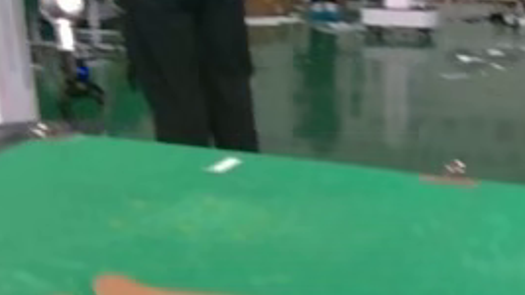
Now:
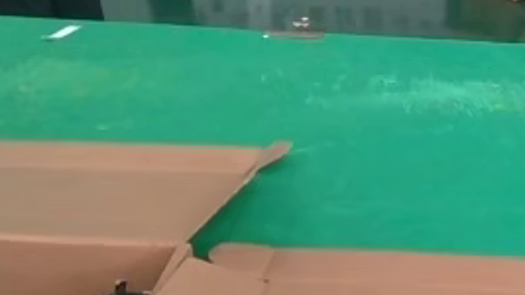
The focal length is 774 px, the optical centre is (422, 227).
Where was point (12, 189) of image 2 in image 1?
out of view
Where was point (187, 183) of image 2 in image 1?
out of view
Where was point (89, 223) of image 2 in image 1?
out of view
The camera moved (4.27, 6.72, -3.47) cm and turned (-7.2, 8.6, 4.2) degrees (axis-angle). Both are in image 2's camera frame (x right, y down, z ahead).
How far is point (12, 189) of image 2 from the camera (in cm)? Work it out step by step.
Match in image 1: out of view, so can't triangulate
Depth by eye ≈ 55.4 cm
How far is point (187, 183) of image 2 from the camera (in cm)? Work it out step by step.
Match in image 1: out of view, so can't triangulate
Depth by eye ≈ 57.7 cm
